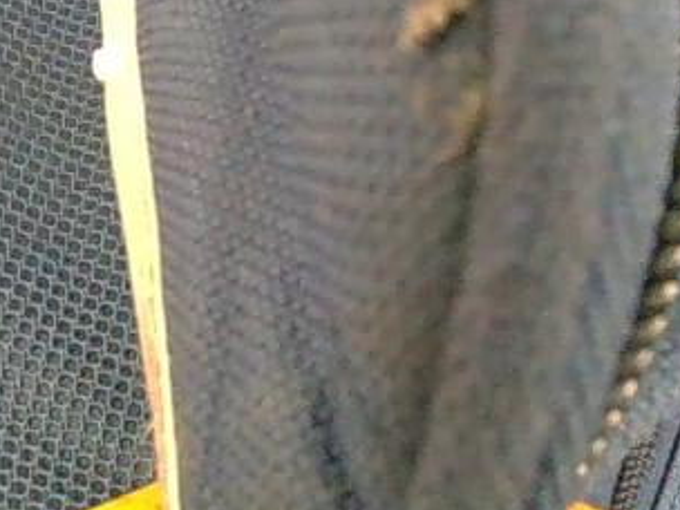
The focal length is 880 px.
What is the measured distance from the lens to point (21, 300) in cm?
12.3

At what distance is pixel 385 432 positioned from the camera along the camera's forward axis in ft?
0.189

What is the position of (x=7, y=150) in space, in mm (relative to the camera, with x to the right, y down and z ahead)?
(-51, -16, 130)

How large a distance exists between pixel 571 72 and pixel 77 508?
3.72 inches

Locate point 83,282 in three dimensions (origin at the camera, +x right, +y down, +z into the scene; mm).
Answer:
(-37, 4, 126)

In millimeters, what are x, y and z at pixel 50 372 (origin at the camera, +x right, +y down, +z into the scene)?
(-40, 16, 122)

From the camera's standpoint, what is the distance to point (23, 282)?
0.124 meters

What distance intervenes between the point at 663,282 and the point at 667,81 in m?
0.012

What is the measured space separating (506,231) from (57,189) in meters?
0.095

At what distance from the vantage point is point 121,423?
0.398ft

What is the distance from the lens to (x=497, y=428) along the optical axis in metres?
0.052

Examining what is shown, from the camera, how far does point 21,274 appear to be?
12.5 centimetres

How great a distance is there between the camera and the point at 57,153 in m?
0.131

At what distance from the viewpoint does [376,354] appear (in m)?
0.058

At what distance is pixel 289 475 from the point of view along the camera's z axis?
6.3cm

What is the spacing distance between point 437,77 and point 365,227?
0.44 inches
